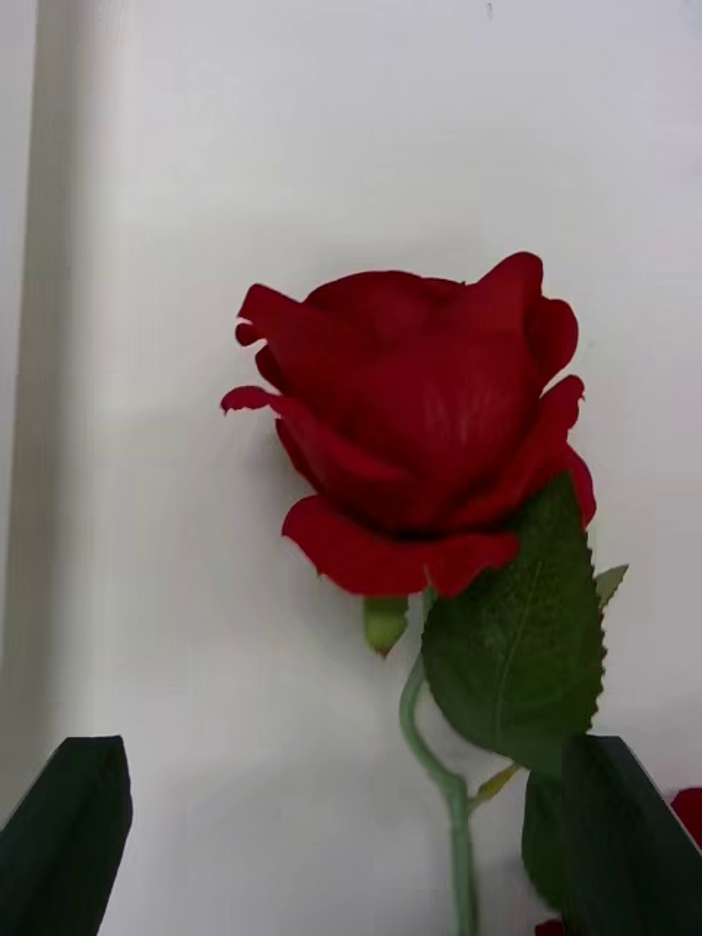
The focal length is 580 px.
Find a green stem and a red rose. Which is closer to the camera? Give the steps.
Green stem: pixel (457, 797), depth ≈ 16.8 cm
Red rose: pixel (416, 433), depth ≈ 11.0 cm
Depths: 11.0 < 16.8
Closer to the camera: red rose
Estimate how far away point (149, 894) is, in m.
0.16
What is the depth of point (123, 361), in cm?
17.3
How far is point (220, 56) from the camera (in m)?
0.19
